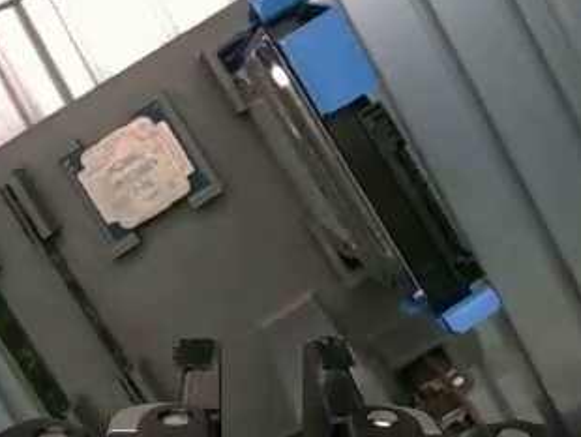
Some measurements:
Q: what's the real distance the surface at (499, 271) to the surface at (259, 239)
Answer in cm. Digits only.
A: 12.4
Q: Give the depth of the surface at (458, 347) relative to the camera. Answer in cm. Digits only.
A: 38.7
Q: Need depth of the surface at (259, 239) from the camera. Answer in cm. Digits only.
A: 36.5
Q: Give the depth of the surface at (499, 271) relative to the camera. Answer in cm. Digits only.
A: 39.1
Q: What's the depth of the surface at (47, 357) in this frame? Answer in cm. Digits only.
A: 35.9
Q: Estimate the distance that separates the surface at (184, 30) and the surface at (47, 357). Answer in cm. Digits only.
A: 17.4
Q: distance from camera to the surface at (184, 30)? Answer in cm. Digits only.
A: 35.6
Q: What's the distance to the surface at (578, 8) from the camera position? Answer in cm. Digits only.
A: 38.0
